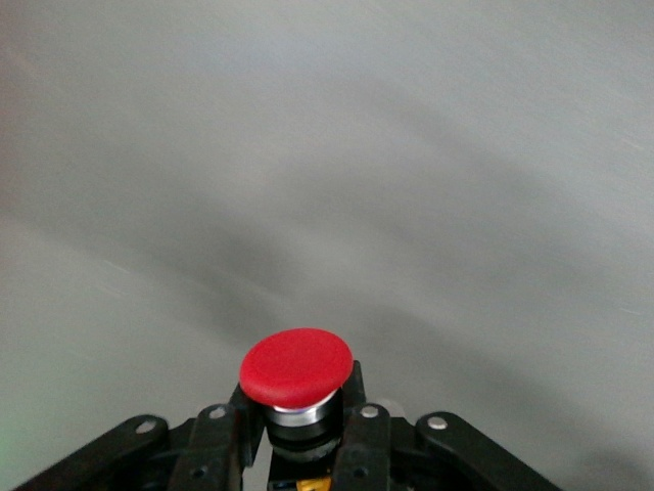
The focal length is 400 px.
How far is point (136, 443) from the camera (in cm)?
10.3
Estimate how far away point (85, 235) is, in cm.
24.1
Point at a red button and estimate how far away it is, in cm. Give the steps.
Pixel: (293, 367)
Edges: (241, 368), (352, 368)
Apparent size = 352 - 241 = 111 px
Real size ≈ 3.7 cm
Distance from the camera = focal length · real size / apparent size = 400 · 3.7 / 111 = 13.3 cm
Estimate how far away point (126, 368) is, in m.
0.284
